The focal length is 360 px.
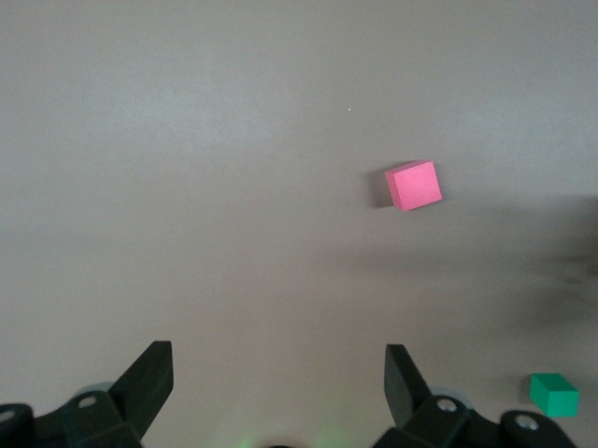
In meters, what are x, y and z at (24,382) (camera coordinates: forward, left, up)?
(0.682, 0.526, -0.293)

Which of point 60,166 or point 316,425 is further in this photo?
point 316,425

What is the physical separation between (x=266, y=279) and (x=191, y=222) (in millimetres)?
161

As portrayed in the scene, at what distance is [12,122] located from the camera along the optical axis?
584 millimetres

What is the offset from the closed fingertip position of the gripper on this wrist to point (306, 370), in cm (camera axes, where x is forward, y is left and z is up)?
(50.2, -1.8, -20.0)

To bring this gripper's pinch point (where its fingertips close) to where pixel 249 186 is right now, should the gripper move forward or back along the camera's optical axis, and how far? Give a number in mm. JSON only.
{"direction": "forward", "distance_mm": 434}

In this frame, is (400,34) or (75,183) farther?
(75,183)

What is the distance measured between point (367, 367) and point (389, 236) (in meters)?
0.248

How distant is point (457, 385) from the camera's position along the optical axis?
0.665 m

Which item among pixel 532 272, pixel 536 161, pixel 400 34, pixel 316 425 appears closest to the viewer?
pixel 400 34

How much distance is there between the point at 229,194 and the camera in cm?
60.1

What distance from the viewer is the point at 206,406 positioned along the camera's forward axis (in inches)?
27.01

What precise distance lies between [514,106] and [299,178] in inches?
14.03

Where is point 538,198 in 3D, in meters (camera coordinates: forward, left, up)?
(0.592, -0.390, 0.049)

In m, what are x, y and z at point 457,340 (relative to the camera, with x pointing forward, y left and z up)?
(0.647, -0.279, -0.202)

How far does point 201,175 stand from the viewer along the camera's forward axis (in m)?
0.596

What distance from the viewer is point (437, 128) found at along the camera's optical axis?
0.573 metres

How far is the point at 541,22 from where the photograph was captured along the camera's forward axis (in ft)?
1.767

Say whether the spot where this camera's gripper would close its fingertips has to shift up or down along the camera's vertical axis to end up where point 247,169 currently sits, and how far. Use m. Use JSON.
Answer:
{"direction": "up", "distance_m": 0.158}

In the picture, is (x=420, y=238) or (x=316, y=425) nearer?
(x=420, y=238)

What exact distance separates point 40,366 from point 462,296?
2.581 ft

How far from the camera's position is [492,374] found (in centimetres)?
66.0

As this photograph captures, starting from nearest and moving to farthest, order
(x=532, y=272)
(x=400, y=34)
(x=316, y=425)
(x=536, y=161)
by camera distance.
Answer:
(x=400, y=34) < (x=536, y=161) < (x=532, y=272) < (x=316, y=425)

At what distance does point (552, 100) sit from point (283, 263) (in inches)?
19.74

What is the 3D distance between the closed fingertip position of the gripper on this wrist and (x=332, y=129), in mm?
471

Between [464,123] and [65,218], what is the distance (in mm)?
681

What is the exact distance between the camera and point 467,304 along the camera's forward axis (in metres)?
0.633
